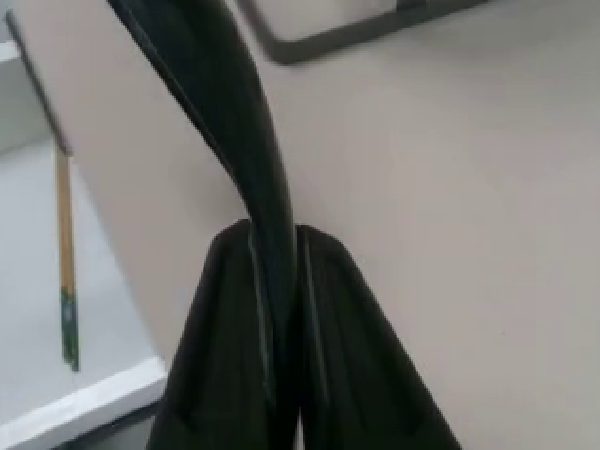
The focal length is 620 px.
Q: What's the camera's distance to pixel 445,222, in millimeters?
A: It's about 252 millimeters away.
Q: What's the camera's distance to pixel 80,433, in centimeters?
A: 51.6 centimeters or so.
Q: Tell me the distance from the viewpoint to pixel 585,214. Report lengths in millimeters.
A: Roughly 268 millimeters.
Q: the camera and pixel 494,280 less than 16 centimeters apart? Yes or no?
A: No.
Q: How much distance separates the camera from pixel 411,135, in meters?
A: Maybe 0.263 meters.
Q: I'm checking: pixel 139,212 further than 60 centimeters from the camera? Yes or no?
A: No.
